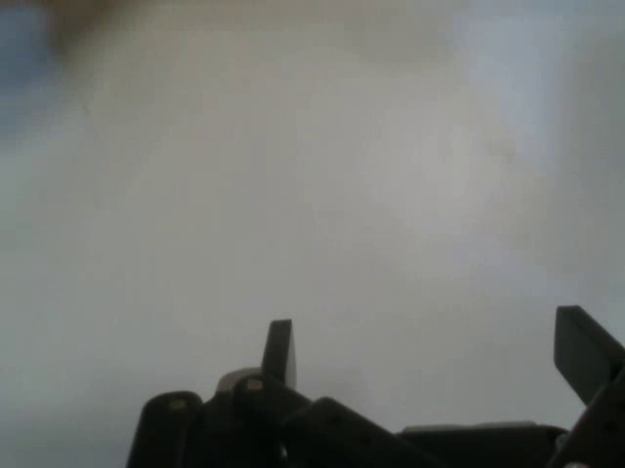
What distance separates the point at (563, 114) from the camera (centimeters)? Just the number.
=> 34.2
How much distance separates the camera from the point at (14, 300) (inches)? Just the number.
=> 12.0
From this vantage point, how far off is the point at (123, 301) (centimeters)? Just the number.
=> 30.9
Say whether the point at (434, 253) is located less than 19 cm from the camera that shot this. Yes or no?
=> no
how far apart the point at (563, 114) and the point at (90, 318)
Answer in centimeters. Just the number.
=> 28.4
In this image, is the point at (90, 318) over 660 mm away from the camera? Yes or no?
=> no
